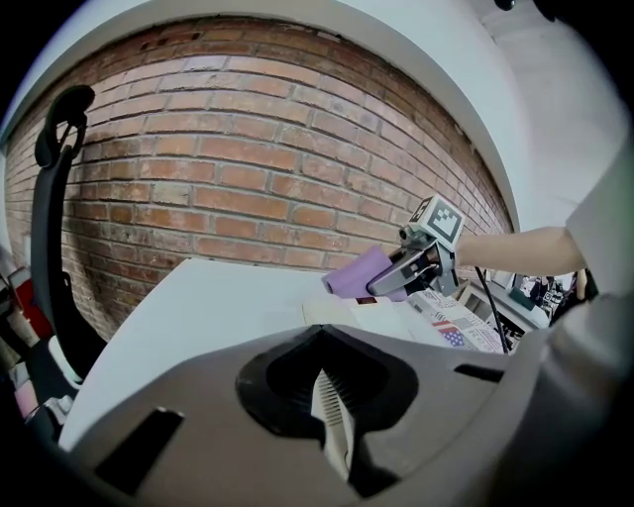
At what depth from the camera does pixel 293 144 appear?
302 mm

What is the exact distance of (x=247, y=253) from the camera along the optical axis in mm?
366

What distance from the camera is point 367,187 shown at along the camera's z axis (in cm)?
39.0

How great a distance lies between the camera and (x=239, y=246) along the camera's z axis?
0.353m

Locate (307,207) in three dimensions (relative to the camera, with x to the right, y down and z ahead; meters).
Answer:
(-0.027, -0.113, 0.367)

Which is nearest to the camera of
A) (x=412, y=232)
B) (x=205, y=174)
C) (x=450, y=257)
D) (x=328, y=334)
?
(x=328, y=334)

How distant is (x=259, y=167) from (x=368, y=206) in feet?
1.002

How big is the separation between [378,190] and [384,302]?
0.324 meters

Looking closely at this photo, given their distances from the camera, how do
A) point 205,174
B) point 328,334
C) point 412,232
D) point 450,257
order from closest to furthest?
1. point 328,334
2. point 450,257
3. point 412,232
4. point 205,174

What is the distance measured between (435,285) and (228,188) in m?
0.460

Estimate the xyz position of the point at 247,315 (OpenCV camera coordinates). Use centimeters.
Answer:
(-12.0, 10.7, 22.8)

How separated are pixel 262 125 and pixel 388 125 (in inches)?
13.77

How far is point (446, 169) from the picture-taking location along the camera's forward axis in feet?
1.457

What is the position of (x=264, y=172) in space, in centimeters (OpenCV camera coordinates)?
(-12.2, -18.3, 31.0)

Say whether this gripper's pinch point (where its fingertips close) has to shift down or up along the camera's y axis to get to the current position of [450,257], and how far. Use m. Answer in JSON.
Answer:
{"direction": "up", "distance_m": 0.045}

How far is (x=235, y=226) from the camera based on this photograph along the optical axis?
1.096ft

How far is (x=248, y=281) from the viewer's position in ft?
1.026

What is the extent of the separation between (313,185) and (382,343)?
0.355 m

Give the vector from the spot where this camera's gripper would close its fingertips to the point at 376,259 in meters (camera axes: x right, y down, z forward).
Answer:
(0.089, -0.041, 0.128)

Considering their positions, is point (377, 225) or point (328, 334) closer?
point (328, 334)

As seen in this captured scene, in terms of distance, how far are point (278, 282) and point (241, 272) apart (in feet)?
0.313

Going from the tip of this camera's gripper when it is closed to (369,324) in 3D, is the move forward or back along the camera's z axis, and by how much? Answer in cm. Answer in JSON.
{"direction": "forward", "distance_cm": 7.3}

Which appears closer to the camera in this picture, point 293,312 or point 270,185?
point 293,312

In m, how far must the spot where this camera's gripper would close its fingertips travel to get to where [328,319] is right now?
0.044

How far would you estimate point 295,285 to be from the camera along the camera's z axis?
349 millimetres

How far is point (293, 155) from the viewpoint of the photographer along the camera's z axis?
313 mm

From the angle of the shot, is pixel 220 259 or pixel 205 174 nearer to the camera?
pixel 205 174
